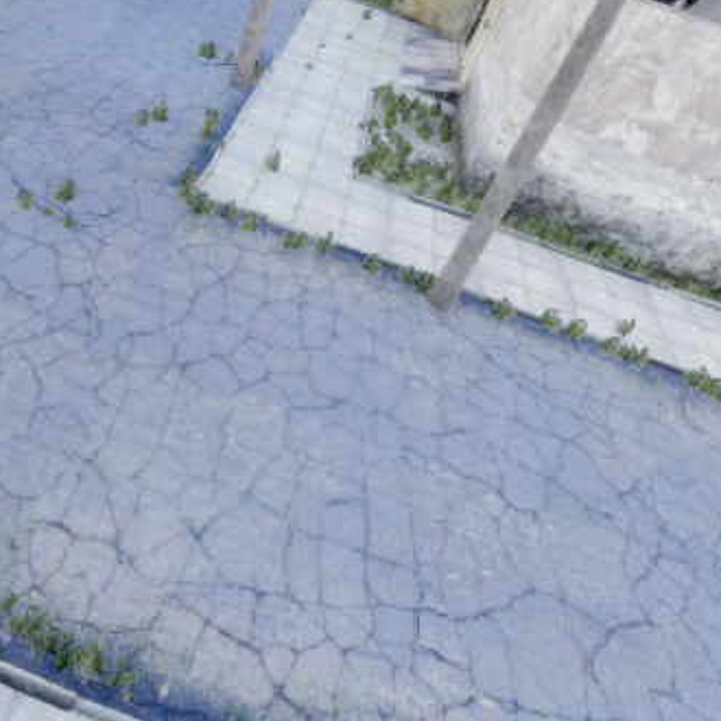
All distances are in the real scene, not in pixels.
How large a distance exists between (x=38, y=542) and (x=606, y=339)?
10.9 m

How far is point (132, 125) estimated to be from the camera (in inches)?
557

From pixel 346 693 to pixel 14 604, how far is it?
352 cm

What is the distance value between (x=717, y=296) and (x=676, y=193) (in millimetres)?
2985

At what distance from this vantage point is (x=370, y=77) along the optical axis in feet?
69.4

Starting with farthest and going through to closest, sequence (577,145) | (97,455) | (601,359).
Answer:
(577,145)
(601,359)
(97,455)

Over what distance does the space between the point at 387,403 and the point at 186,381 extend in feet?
10.3

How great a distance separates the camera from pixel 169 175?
1335 centimetres

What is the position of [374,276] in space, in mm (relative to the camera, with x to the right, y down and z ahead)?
(209, -1675, 13526)

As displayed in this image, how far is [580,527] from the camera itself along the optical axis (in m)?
11.0

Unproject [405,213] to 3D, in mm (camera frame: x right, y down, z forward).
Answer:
(942, -3368, 15710)

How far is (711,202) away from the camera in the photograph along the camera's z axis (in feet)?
54.3

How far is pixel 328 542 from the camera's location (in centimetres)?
915

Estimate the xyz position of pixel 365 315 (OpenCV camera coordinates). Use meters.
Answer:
(0.03, -0.86, 12.57)

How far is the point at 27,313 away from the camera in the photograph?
9576mm

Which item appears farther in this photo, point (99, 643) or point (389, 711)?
point (389, 711)

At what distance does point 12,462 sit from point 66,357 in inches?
71.0

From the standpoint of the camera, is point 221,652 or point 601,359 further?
point 601,359

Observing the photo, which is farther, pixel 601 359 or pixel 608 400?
pixel 601 359

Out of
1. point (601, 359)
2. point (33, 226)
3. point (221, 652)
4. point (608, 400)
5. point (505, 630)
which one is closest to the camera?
point (221, 652)

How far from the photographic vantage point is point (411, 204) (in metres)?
16.1

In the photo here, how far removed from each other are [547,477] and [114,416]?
643 cm

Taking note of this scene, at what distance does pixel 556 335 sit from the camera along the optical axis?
47.1 feet
